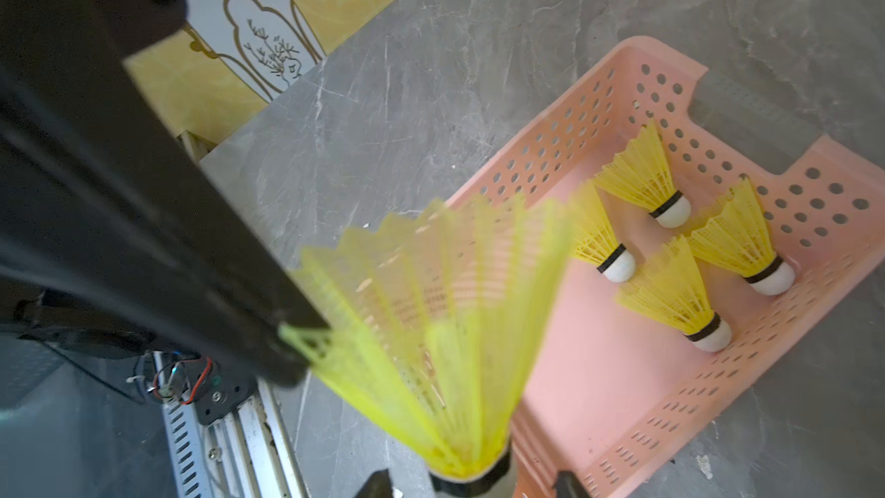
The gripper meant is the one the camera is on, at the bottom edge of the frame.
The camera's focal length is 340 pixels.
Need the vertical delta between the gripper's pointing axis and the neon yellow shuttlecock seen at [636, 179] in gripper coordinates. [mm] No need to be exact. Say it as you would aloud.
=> Up by forty-six millimetres
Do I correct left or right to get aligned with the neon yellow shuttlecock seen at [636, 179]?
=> Right
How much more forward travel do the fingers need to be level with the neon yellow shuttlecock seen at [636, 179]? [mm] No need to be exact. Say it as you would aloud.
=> Two hundred twenty-two millimetres
